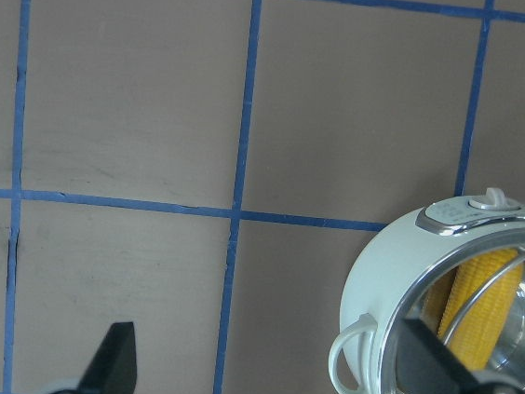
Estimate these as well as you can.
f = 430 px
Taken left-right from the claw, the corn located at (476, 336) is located 21 cm right.
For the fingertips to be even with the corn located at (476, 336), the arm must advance 22 cm.
